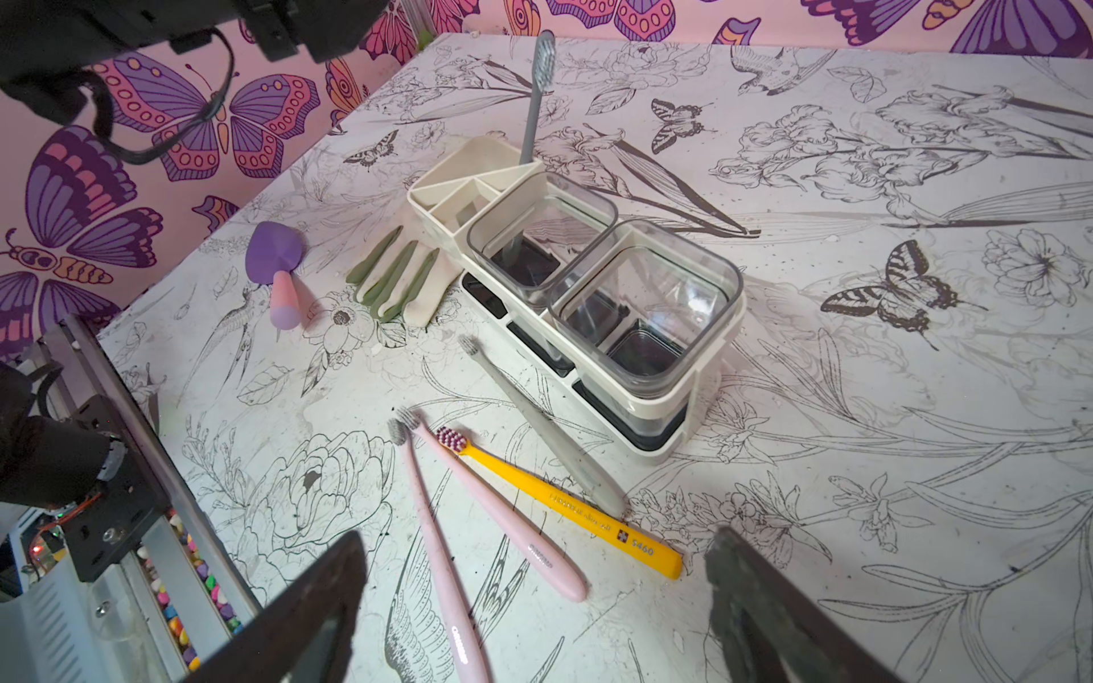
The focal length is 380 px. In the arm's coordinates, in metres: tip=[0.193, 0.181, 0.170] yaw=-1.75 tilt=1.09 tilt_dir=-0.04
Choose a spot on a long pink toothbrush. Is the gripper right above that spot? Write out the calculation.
Long pink toothbrush: at (437, 567)
Going straight down, the gripper lands at: (609, 595)
Error right in the picture: about -0.108 m
Error up in the picture: about 0.015 m
Picture right, in the arm's axes = (cos(yaw), sin(yaw)) = (cos(-1.75), sin(-1.75)) = (-0.178, -0.984)
Picture up, in the arm's axes = (-sin(yaw), cos(yaw)) = (0.984, -0.178)
Move = error right * picture right + error up * picture up = -0.108 * (-0.178, -0.984) + 0.015 * (0.984, -0.178) = (0.034, 0.104) m
Target = tip + move = (0.193, 0.181) + (0.034, 0.104) = (0.227, 0.285) m
Length of the move = sqrt(0.034^2 + 0.104^2) = 0.109 m
Lined up (within 0.02 m)? 0.109 >= 0.02, so no
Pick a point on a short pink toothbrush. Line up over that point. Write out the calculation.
Short pink toothbrush: at (492, 508)
Going straight down, the gripper lands at: (609, 595)
Error right in the picture: about -0.073 m
Error up in the picture: about 0.047 m
Picture right, in the arm's axes = (cos(yaw), sin(yaw)) = (cos(-1.75), sin(-1.75)) = (-0.178, -0.984)
Picture up, in the arm's axes = (-sin(yaw), cos(yaw)) = (0.984, -0.178)
Move = error right * picture right + error up * picture up = -0.073 * (-0.178, -0.984) + 0.047 * (0.984, -0.178) = (0.059, 0.063) m
Target = tip + move = (0.193, 0.181) + (0.059, 0.063) = (0.252, 0.244) m
Length of the move = sqrt(0.059^2 + 0.063^2) = 0.086 m
Already lined up (within 0.02 m)? 0.086 >= 0.02, so no
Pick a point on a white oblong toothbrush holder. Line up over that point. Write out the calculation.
White oblong toothbrush holder: at (656, 407)
Going straight down, the gripper lands at: (609, 595)
Error right in the picture: about 0.037 m
Error up in the picture: about 0.064 m
Picture right, in the arm's axes = (cos(yaw), sin(yaw)) = (cos(-1.75), sin(-1.75)) = (-0.178, -0.984)
Picture up, in the arm's axes = (-sin(yaw), cos(yaw)) = (0.984, -0.178)
Move = error right * picture right + error up * picture up = 0.037 * (-0.178, -0.984) + 0.064 * (0.984, -0.178) = (0.056, -0.048) m
Target = tip + move = (0.193, 0.181) + (0.056, -0.048) = (0.249, 0.133) m
Length of the move = sqrt(0.056^2 + (-0.048)^2) = 0.074 m
Already lined up (within 0.02 m)? 0.074 >= 0.02, so no
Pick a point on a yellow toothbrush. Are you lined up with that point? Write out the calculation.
Yellow toothbrush: at (567, 503)
Going straight down, the gripper lands at: (609, 595)
Error right in the picture: about -0.022 m
Error up in the picture: about 0.046 m
Picture right, in the arm's axes = (cos(yaw), sin(yaw)) = (cos(-1.75), sin(-1.75)) = (-0.178, -0.984)
Picture up, in the arm's axes = (-sin(yaw), cos(yaw)) = (0.984, -0.178)
Move = error right * picture right + error up * picture up = -0.022 * (-0.178, -0.984) + 0.046 * (0.984, -0.178) = (0.049, 0.013) m
Target = tip + move = (0.193, 0.181) + (0.049, 0.013) = (0.242, 0.194) m
Length of the move = sqrt(0.049^2 + 0.013^2) = 0.051 m
Lined up (within 0.02 m)? 0.051 >= 0.02, so no
